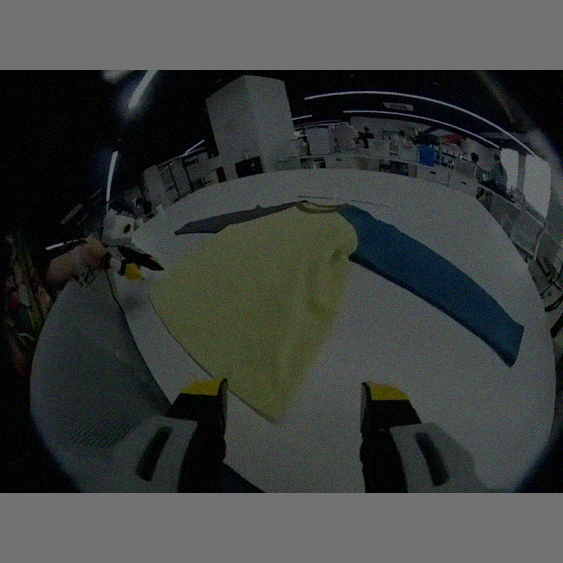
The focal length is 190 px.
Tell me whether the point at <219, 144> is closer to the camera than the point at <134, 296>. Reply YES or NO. NO
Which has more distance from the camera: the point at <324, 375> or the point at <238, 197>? The point at <238, 197>
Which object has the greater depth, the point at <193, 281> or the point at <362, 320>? The point at <193, 281>
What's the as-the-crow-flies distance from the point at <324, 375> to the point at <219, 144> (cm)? ~369.5 cm
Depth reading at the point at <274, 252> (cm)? ~30.9 cm
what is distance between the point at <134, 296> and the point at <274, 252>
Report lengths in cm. ~35.8 cm
